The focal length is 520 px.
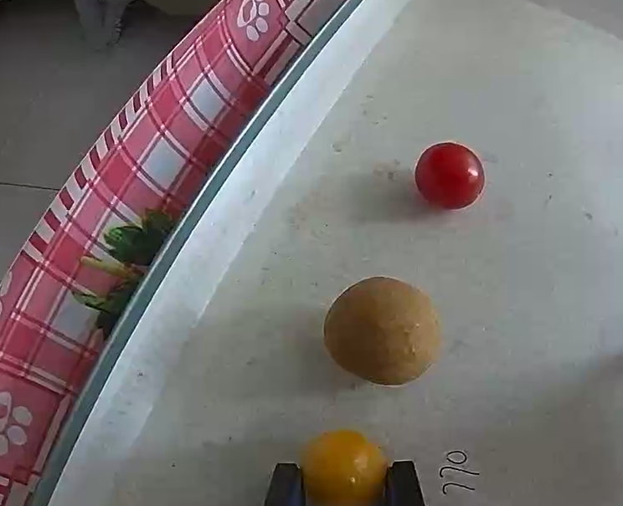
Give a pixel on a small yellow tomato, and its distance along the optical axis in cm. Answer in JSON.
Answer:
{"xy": [342, 468], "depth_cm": 10.9}

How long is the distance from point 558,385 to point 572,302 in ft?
0.086

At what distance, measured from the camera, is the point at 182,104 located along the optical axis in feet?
0.500

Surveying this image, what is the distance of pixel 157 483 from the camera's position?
5.11 inches

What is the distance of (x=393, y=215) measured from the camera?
6.20 inches

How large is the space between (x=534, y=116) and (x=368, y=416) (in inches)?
4.79

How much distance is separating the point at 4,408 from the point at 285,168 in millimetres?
112

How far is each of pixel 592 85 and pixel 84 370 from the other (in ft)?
0.679

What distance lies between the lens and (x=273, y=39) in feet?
0.583

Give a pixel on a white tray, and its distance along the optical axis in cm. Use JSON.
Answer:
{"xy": [592, 51], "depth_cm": 18.7}

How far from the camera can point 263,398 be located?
0.448 ft

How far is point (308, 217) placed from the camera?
6.35 inches

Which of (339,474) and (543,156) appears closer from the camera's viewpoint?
(339,474)

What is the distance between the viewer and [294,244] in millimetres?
157

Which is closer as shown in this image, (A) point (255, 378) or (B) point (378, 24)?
(A) point (255, 378)

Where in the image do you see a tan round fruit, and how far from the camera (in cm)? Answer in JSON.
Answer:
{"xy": [381, 329], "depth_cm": 11.6}

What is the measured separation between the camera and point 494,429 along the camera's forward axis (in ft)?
0.406

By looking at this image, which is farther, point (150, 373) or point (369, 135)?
point (369, 135)

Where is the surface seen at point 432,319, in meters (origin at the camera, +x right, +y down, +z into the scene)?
(0.029, 0.016, 0.121)

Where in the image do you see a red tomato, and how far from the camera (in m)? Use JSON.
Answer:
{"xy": [449, 176], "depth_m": 0.142}

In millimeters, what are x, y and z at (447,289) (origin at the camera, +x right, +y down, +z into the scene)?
(39, 10, 144)
